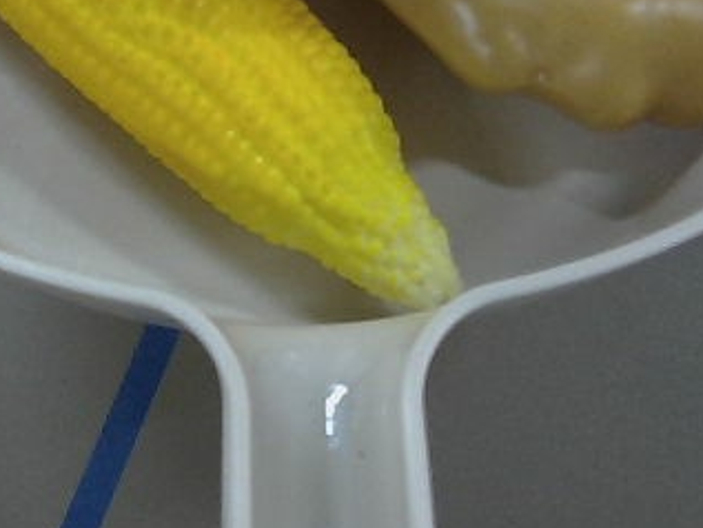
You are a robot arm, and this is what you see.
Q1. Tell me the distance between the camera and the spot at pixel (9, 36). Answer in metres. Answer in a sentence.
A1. It's roughly 0.209 metres from the lens.

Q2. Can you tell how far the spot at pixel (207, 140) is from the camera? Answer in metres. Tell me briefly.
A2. Approximately 0.185 metres.

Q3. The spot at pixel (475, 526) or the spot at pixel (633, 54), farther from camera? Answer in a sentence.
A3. The spot at pixel (475, 526) is more distant.

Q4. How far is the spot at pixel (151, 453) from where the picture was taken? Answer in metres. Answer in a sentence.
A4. The camera is 0.281 metres from the spot at pixel (151, 453).

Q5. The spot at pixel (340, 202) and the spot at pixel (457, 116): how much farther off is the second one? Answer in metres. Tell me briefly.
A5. Just about 0.035 metres.

